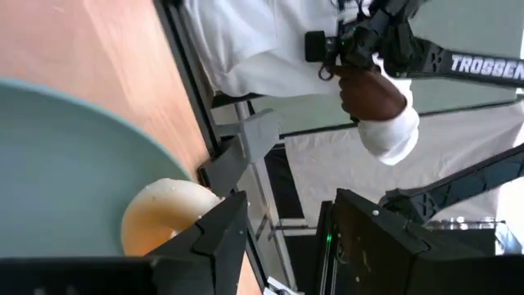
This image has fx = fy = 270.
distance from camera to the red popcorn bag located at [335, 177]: not found
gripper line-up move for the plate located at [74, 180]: 3.0 in to the left, 0.6 in up
